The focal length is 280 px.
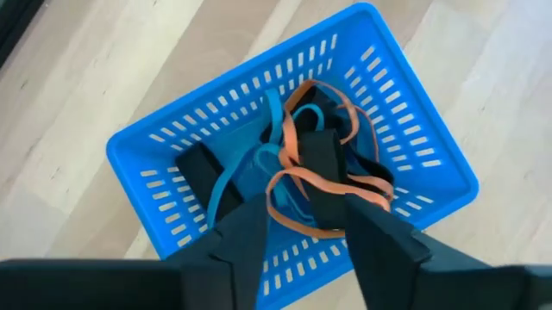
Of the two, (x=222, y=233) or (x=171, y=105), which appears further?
(x=171, y=105)

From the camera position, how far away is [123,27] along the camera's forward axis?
0.199m

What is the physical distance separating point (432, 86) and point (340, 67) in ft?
0.228

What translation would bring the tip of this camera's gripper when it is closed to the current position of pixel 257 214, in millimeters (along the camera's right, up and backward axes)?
(-16, 2, 25)

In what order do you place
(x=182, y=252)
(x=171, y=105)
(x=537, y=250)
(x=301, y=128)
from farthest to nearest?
(x=537, y=250), (x=301, y=128), (x=171, y=105), (x=182, y=252)

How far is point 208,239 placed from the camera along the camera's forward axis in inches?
2.67

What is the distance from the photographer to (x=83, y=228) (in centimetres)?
19.1

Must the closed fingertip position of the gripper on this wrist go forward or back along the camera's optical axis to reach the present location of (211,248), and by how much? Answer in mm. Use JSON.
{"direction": "back", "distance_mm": 46}

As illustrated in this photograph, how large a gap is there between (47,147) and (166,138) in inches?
4.15

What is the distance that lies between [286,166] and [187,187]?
6.8cm

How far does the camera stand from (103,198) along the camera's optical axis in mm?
192

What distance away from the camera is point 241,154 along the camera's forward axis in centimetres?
17.6

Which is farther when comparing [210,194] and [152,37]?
[152,37]

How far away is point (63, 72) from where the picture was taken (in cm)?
19.7

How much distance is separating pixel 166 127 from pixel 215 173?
41mm

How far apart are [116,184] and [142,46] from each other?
0.100 meters

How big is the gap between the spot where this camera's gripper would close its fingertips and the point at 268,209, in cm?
6.5

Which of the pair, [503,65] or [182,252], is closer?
[182,252]

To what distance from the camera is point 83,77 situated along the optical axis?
0.197m

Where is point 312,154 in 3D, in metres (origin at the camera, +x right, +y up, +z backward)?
(0.019, 0.002, -0.155)

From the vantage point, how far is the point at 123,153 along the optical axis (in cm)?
14.1

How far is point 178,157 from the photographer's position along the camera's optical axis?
17.7 cm

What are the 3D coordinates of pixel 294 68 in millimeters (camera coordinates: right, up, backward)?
(9, 52, -161)

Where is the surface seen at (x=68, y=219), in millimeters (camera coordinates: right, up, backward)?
(-146, -43, -192)

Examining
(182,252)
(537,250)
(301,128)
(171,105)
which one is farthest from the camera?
(537,250)

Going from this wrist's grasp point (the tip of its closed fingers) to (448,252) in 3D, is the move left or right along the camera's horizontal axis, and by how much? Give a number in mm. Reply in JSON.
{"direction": "right", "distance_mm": 28}

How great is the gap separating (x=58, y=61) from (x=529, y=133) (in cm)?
33.6
